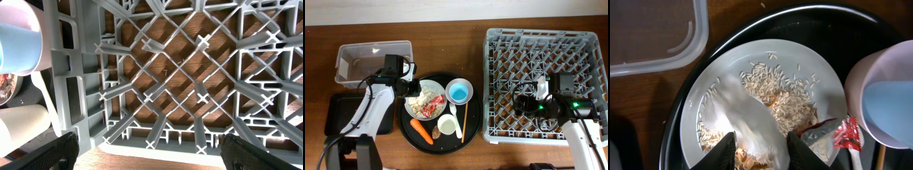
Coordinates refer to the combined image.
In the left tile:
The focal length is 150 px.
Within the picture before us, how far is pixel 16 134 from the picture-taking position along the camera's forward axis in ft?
0.79

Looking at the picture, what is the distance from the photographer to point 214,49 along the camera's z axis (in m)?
0.22

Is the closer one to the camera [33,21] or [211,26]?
[211,26]

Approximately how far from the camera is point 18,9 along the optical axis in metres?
0.23

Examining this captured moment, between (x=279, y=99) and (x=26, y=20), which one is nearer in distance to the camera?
(x=279, y=99)

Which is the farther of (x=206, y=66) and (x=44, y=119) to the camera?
(x=44, y=119)

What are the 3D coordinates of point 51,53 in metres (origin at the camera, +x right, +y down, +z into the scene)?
(-0.110, -0.035, 0.170)

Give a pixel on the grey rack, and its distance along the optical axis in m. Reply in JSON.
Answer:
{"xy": [66, 61], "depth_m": 0.187}

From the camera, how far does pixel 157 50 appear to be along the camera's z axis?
17.8 centimetres

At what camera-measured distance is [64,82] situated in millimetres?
180

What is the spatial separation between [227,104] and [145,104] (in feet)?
0.40

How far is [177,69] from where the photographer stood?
0.22 m

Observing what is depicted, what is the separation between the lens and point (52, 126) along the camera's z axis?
31.9cm

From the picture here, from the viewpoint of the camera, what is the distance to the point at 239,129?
189 millimetres

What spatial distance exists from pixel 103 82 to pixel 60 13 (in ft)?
0.38

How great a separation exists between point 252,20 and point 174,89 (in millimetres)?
140

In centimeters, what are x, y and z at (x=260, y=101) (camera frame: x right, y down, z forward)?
(9.7, 1.4, 13.4)

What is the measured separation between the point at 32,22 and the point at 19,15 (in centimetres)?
1.9
